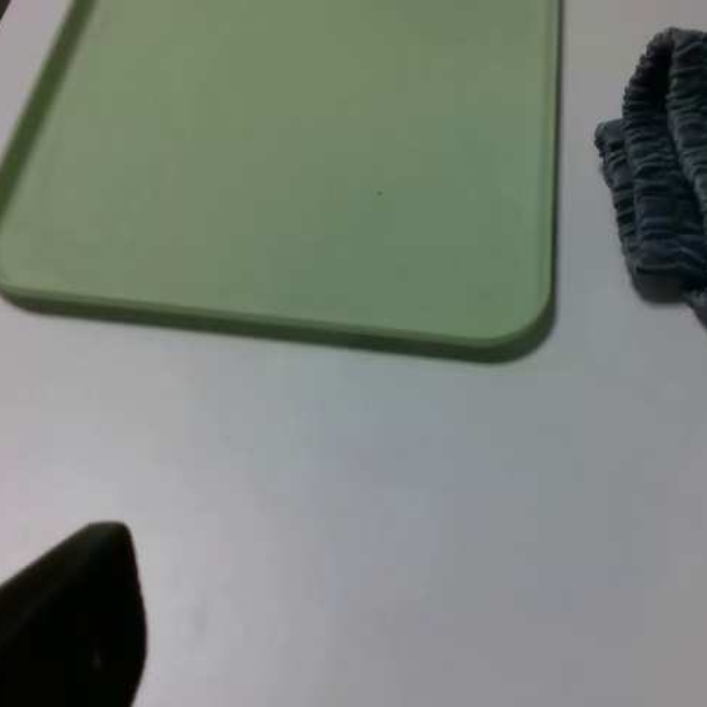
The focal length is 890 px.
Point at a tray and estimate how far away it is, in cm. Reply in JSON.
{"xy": [326, 169], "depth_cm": 43.4}
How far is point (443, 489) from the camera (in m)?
0.357
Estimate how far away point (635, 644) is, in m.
0.327
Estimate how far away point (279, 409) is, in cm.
37.4
